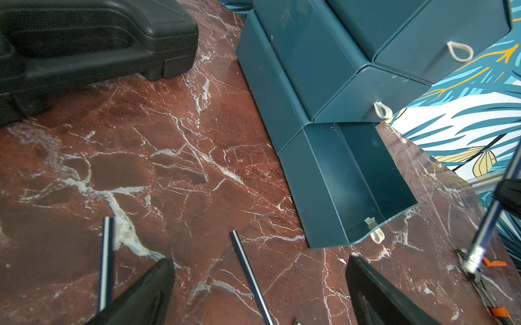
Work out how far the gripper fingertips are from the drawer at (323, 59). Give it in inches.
~7 inches.
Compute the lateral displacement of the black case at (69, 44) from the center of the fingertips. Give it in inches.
7 inches to the left.
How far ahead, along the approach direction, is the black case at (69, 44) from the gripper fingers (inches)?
~5 inches.
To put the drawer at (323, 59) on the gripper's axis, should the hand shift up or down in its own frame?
Up.
